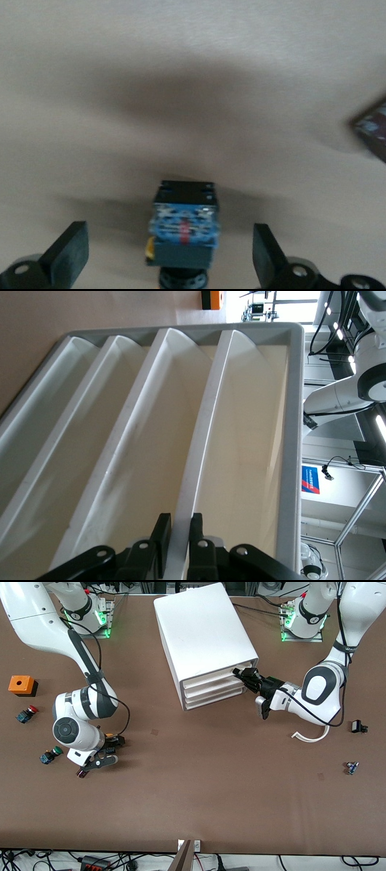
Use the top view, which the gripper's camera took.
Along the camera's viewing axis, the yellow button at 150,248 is 15.7 cm out.
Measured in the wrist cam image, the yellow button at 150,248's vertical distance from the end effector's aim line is 0.7 cm down.
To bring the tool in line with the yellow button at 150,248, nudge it left.
